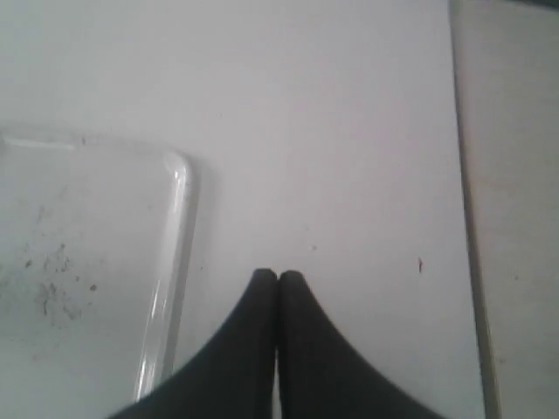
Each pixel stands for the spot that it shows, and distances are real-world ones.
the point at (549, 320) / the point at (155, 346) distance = 36.1cm
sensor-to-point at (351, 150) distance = 44.6cm
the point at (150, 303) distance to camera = 36.0cm
